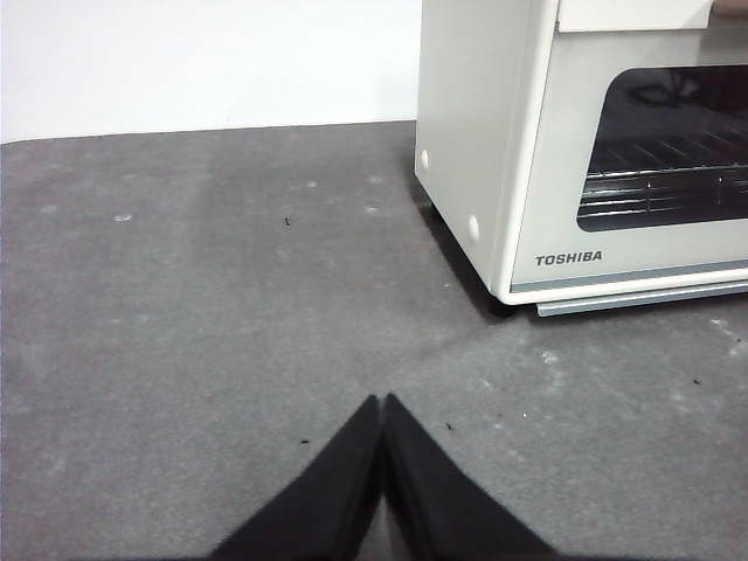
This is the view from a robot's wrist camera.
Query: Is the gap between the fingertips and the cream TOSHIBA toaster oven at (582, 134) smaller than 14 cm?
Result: no
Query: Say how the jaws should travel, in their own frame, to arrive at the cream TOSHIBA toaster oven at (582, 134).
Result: right: 9.8 cm, up: 4.6 cm and forward: 16.9 cm
